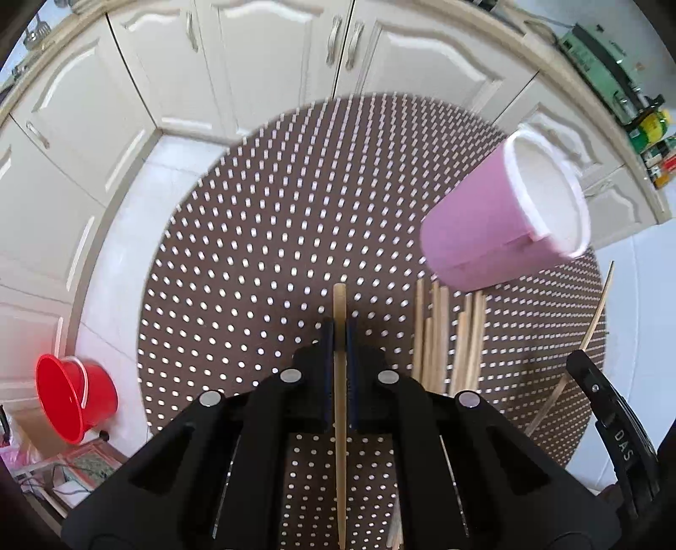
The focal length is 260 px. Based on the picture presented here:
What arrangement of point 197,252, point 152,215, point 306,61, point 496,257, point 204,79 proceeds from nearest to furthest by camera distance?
point 496,257
point 197,252
point 306,61
point 204,79
point 152,215

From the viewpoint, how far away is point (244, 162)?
0.194 metres

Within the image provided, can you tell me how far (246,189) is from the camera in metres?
0.188

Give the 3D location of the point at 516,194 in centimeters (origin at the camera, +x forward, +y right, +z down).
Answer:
(9.7, 8.2, -3.1)

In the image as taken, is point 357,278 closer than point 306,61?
Yes

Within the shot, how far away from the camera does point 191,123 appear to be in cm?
80.0

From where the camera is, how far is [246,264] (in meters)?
0.176

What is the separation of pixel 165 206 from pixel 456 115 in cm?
100.9

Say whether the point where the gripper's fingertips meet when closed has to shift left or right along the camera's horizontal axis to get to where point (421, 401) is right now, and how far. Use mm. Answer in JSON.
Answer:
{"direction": "right", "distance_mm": 23}

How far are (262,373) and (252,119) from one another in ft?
2.749

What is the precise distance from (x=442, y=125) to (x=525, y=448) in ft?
0.957

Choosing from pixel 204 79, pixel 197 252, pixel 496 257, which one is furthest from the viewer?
pixel 204 79

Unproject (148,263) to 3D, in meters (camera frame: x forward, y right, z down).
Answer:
(0.777, -0.708, 0.007)

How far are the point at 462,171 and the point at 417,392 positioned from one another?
0.229 m

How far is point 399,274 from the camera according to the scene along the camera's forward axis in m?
0.189

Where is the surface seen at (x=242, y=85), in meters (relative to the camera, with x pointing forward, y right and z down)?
(0.595, -0.283, -0.513)

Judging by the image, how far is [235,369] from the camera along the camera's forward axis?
0.507 ft

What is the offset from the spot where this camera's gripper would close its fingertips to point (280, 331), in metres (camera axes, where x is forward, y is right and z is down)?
(0.036, -0.039, 0.011)

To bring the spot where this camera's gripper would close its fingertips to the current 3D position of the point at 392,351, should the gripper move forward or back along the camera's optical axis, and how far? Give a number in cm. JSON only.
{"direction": "forward", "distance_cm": 4.3}

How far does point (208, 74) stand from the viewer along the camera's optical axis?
0.554 metres

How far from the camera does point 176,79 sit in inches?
22.43

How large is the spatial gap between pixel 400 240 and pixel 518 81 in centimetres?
51.6

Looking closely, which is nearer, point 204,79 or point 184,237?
point 184,237

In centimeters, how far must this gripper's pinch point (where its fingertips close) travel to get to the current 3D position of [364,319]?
4.9

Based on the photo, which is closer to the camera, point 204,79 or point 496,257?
point 496,257

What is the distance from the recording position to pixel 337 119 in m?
0.221

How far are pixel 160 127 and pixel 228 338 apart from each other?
3.855 feet
